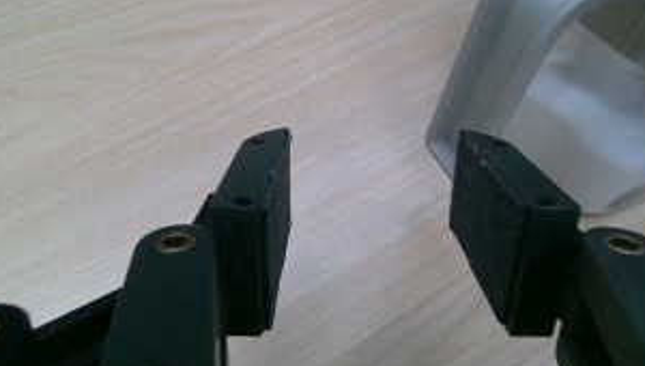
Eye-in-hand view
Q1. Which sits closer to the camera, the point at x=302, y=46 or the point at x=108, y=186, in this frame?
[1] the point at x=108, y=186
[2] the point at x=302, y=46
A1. [1]

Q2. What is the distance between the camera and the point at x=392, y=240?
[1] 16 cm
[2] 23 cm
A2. [1]

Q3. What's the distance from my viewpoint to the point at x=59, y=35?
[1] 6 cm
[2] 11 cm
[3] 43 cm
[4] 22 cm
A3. [4]

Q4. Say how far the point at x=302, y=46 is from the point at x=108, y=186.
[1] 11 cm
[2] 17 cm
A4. [1]

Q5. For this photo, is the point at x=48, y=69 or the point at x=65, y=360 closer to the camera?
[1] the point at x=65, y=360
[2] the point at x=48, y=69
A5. [1]

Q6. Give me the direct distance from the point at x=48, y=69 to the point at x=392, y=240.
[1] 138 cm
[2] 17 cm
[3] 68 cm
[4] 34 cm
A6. [2]

